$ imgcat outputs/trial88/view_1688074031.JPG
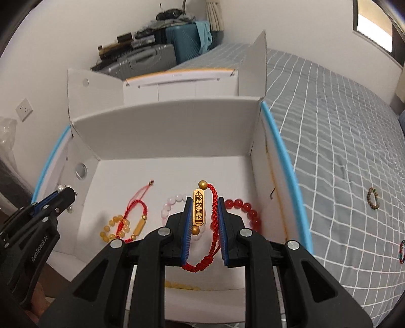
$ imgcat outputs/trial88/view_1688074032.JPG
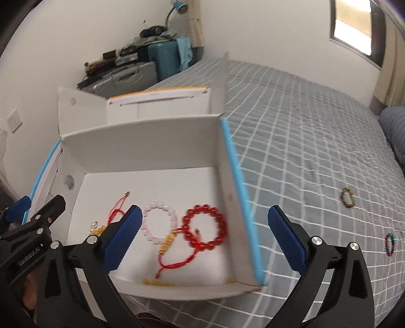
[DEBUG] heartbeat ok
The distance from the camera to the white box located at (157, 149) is 27 cm.
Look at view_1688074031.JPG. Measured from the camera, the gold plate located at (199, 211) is 12 cm away.
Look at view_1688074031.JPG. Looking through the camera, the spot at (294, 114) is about 40 cm away.
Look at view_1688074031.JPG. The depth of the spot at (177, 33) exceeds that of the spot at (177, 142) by 40 cm.
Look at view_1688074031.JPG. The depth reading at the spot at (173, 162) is 28 cm.
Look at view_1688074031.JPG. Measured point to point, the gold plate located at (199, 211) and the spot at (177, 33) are 97 cm apart.
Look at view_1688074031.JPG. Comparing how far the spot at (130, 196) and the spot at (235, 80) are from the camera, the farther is the spot at (235, 80).
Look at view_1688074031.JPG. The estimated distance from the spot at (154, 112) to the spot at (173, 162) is 10 cm.
